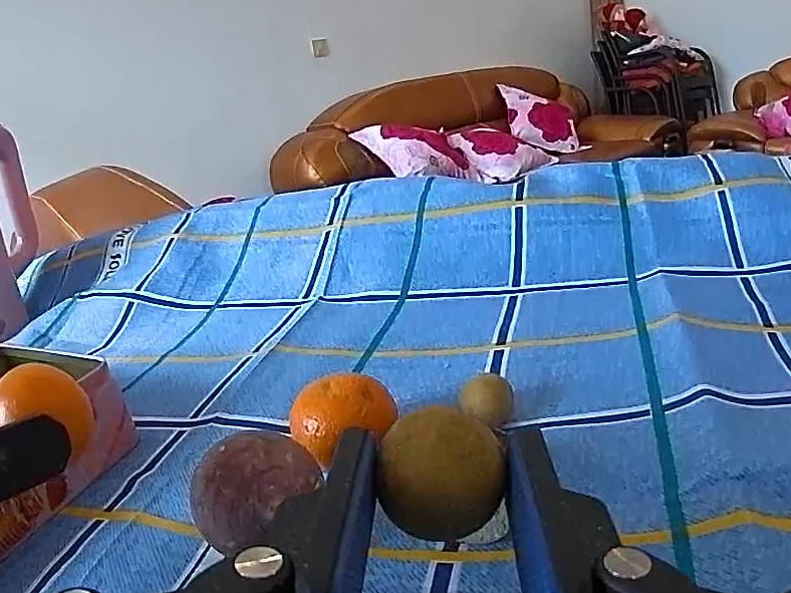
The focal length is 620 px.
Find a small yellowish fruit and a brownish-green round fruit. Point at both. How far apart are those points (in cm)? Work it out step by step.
Small yellowish fruit: at (487, 396), depth ≈ 26.2 cm
Brownish-green round fruit: at (441, 486), depth ≈ 10.8 cm
Difference in the image plane ≈ 2.4 cm
Depth difference = 26.2 - 10.8 = 15.4 cm
Total distance = sqrt(difference in the image plane^2 + depth difference^2) = sqrt(2.4^2 + 15.4^2) = 15.6 cm
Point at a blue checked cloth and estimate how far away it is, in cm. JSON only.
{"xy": [729, 497], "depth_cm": 18.6}
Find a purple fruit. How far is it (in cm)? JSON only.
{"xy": [253, 492], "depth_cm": 18.8}
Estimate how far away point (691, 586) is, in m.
0.071
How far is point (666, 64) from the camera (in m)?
3.481
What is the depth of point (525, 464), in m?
0.104
